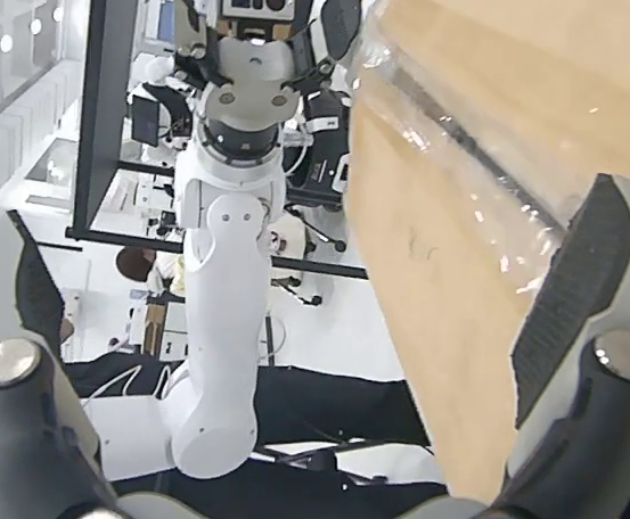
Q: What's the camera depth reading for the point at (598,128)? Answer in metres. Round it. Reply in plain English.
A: 0.15 meters, roughly.
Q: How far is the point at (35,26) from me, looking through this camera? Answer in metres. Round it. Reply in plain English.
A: Somewhere near 5.63 meters.
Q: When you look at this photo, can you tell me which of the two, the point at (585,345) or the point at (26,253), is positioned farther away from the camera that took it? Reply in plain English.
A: The point at (26,253), by depth.
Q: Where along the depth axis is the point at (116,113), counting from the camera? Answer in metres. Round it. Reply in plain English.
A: 1.06 meters from the camera.
